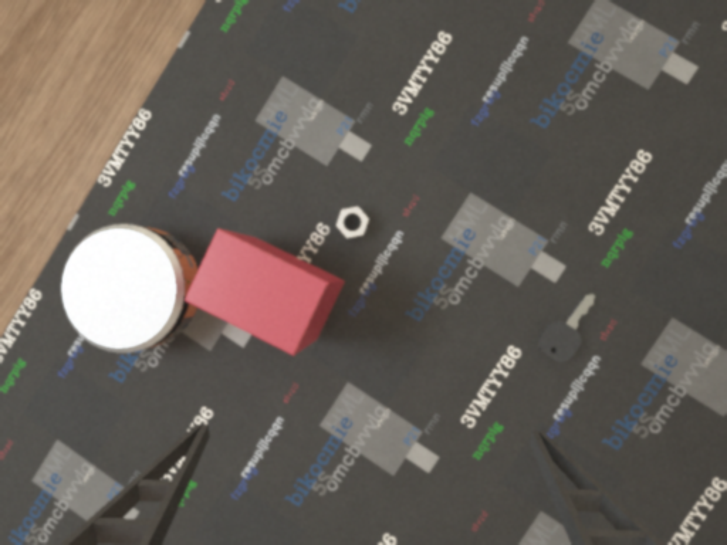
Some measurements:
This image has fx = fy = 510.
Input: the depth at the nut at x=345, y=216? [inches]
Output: About 13.7 inches.
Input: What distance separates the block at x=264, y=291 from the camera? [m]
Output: The depth is 0.287 metres.
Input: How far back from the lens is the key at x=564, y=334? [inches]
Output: 13.3 inches, roughly.
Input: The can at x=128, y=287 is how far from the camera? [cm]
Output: Looks like 33.3 centimetres.
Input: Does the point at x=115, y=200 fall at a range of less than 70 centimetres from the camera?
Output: Yes.
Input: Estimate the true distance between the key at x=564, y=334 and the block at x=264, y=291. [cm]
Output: Somewhere around 19.7 centimetres.
